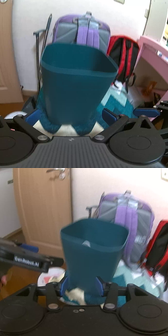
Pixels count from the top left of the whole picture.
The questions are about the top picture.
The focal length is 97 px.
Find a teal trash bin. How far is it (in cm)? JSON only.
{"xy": [76, 82], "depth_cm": 23.2}
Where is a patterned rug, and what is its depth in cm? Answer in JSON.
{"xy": [113, 107], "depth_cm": 53.7}
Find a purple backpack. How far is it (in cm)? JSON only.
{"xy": [85, 32], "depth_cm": 42.5}
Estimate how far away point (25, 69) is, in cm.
77.8
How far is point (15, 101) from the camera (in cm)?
88.2
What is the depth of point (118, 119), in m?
0.08
